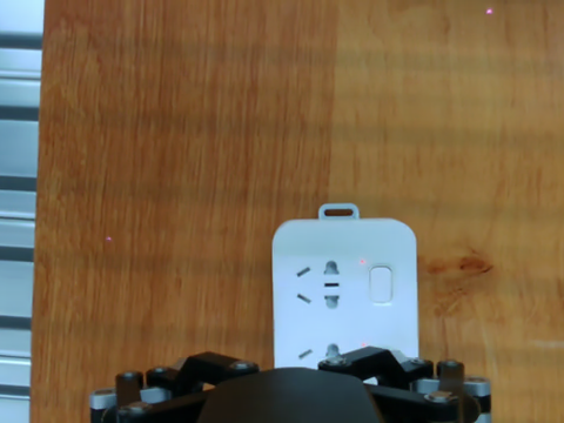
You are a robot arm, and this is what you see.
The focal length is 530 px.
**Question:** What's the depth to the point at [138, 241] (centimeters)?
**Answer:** The depth is 30.1 cm.

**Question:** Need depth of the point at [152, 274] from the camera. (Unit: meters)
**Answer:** About 0.301 m from the camera.

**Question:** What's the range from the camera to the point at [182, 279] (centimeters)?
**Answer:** I'd estimate 30.0 cm.

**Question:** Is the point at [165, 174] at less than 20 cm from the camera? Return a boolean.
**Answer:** False

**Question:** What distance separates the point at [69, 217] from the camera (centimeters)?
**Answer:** I'd say 30.2 cm.

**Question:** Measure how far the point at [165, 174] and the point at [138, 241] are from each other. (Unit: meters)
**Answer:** My estimate is 0.041 m.

